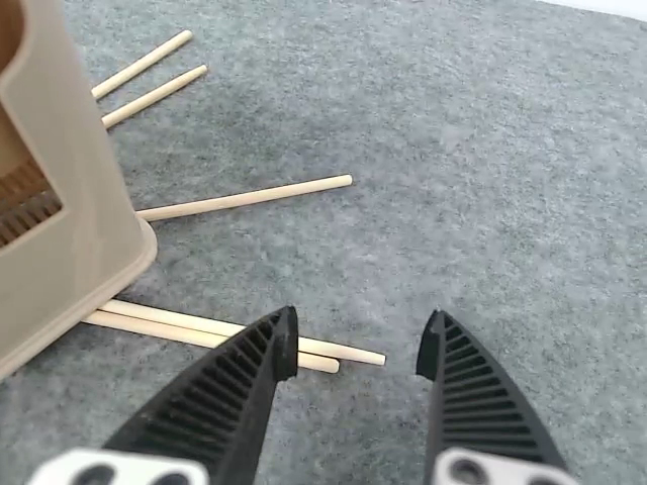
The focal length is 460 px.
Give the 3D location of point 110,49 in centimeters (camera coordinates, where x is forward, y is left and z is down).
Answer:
(28.4, 12.8, -11.6)

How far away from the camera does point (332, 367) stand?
18.2 cm

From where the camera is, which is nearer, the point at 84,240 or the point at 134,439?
the point at 134,439

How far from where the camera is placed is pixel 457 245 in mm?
222

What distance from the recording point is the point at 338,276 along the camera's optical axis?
0.679ft

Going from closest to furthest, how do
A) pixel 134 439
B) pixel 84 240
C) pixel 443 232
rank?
pixel 134 439 < pixel 84 240 < pixel 443 232

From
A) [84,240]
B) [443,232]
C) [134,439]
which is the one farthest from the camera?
[443,232]

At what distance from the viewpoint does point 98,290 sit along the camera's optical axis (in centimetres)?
18.6

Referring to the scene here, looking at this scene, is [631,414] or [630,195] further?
[630,195]

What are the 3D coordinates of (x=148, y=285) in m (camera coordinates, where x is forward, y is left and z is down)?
(0.197, 0.073, 0.020)

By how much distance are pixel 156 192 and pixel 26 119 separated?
0.358 feet

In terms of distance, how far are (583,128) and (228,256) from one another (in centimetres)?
22.3

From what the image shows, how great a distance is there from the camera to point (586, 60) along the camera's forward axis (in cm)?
31.8

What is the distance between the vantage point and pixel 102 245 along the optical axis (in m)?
0.17

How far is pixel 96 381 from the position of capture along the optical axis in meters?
0.17

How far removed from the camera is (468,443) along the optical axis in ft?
0.28

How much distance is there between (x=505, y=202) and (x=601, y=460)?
12.2cm

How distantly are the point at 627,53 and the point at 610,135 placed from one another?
0.10 metres

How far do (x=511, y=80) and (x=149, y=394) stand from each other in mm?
277

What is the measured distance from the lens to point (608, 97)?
29.6 cm

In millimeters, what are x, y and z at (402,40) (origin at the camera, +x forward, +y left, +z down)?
(315, -57, -135)

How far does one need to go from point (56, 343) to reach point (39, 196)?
65 millimetres

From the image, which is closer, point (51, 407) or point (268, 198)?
point (51, 407)
